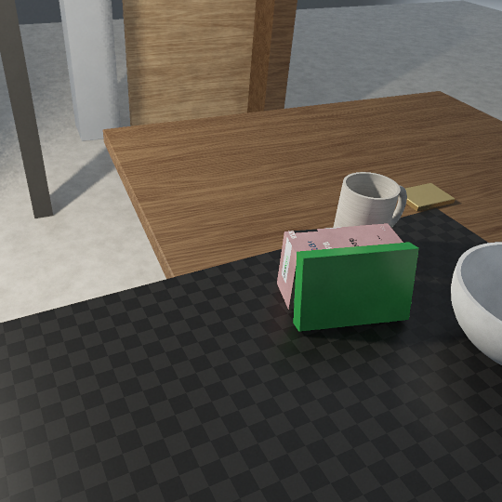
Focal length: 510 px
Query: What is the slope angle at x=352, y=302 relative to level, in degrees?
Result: Roughly 74°
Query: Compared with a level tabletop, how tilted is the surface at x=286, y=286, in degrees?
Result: Roughly 90°
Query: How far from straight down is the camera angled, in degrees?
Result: Roughly 54°
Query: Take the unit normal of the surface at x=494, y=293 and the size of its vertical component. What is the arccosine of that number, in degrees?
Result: Roughly 49°
